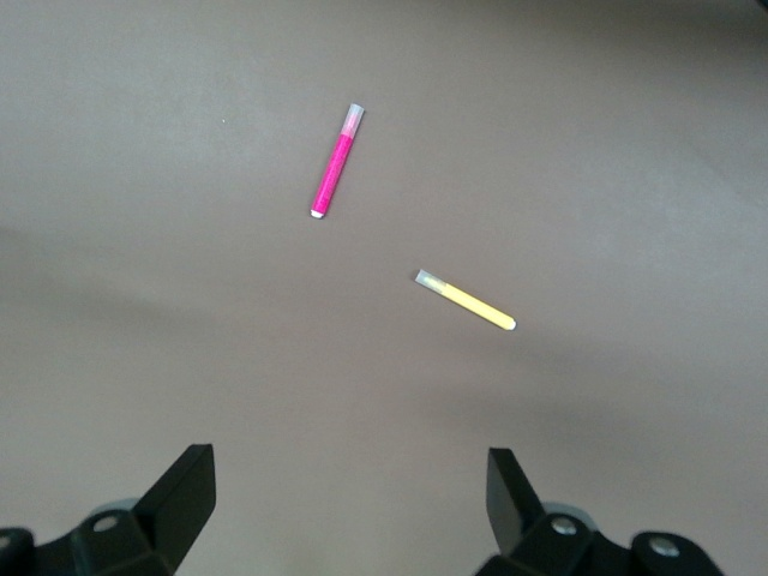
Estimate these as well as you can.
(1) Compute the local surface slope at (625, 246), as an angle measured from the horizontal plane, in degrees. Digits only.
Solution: 0
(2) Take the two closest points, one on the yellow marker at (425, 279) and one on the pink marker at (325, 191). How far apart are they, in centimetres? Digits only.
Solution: 13
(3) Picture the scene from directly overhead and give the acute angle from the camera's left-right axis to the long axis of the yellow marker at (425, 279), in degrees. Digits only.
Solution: 28
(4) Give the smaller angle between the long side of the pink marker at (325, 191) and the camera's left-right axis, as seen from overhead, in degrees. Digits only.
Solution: 68
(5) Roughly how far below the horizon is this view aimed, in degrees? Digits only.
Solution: 81
